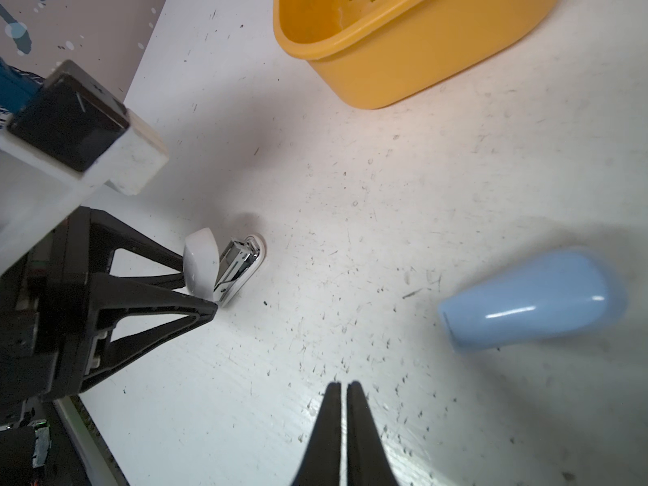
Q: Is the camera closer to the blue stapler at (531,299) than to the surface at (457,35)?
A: Yep.
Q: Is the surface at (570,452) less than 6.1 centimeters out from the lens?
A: Nope.
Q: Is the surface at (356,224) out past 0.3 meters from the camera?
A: Nope.
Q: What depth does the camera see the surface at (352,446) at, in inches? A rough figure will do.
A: Looks like 3 inches.
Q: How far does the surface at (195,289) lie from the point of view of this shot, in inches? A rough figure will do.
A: Approximately 8 inches.
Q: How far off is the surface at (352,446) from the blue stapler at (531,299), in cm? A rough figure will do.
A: 7 centimeters
